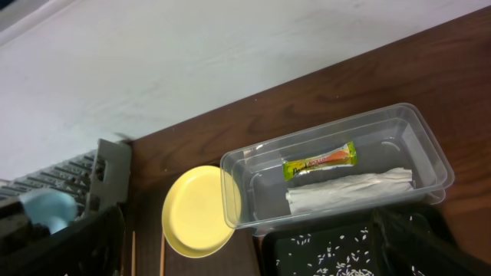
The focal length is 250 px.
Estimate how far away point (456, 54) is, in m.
0.47
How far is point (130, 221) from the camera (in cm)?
59.4
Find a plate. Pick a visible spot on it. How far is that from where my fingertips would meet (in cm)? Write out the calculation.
Where the fingertips would meet: at (242, 228), depth ~ 9.5 cm
Plate: at (198, 233), depth ~ 51.4 cm
Ahead = object depth - fingertip depth = 51.4 - 9.5 = 41.9 cm
Right of the fingertips ~ -9.3 cm
Down from the fingertips ~ 16.5 cm
Total distance = sqrt(ahead**2 + right**2 + down**2) = sqrt(41.9**2 + (-9.3)**2 + 16.5**2) = 46.0 cm
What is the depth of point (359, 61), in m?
0.54
